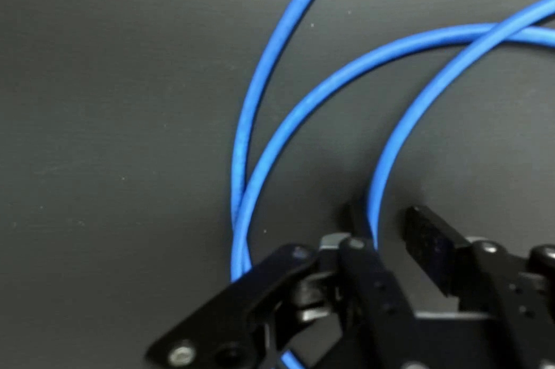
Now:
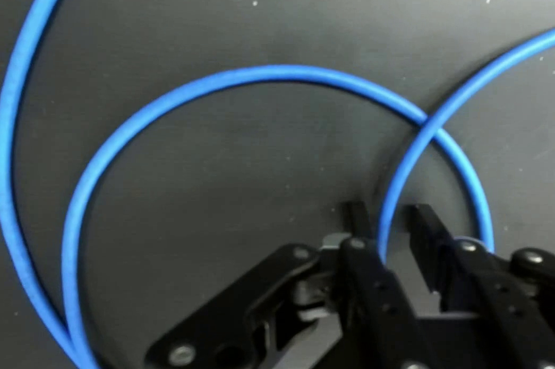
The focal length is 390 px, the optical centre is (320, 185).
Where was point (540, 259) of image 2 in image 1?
on the gripper
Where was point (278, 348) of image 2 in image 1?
on the gripper
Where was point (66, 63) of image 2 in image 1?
[481, 107]
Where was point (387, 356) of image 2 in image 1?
on the gripper
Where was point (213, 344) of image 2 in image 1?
on the gripper
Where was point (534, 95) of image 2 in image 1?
out of view
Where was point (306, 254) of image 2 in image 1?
on the gripper
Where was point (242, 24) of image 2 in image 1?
out of view
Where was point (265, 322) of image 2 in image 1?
on the gripper
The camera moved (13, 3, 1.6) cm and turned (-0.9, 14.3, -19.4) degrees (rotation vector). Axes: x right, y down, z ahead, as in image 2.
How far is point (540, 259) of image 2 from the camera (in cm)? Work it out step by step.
Same point in image 1: it moves with the camera, so can't triangulate
Estimated depth ~ 11.8 cm
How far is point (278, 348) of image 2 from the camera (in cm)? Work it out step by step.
Same point in image 1: it moves with the camera, so can't triangulate
Estimated depth ~ 11.0 cm
